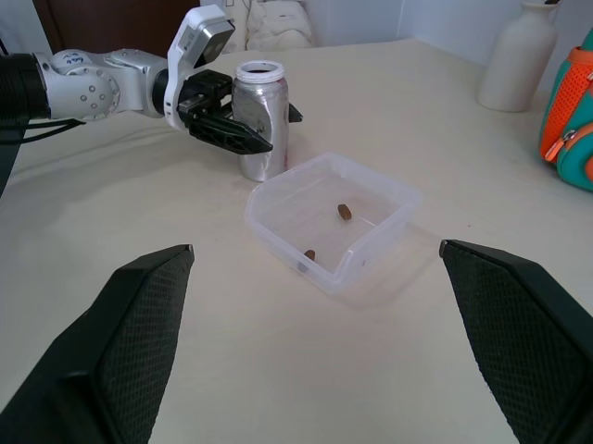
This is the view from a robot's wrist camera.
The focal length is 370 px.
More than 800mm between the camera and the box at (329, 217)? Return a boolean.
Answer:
False
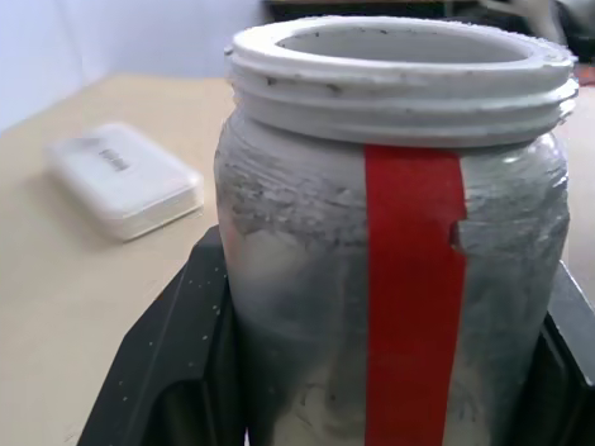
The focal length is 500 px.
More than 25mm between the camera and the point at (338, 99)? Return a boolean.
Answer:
True
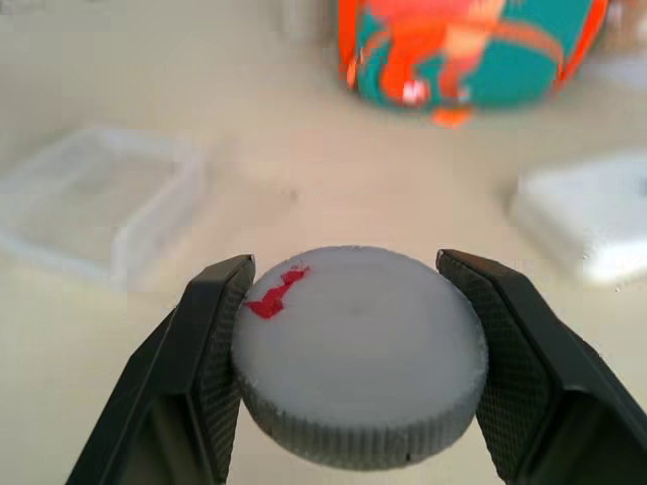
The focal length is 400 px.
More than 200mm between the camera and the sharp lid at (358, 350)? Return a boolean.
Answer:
False
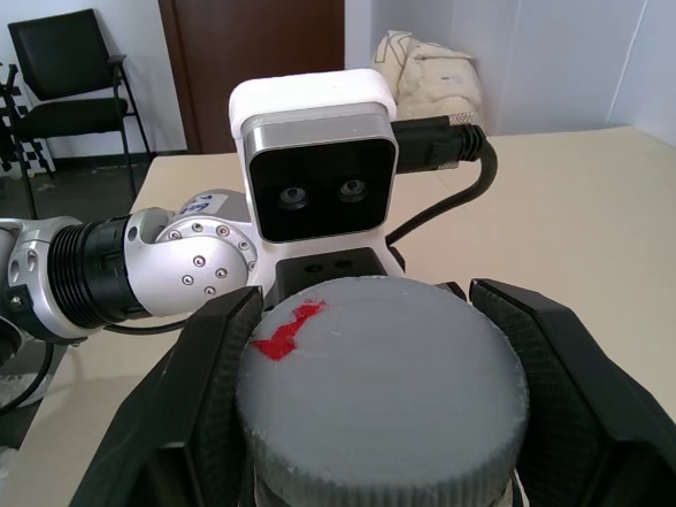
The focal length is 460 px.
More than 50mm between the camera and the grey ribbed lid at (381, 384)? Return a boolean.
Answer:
True
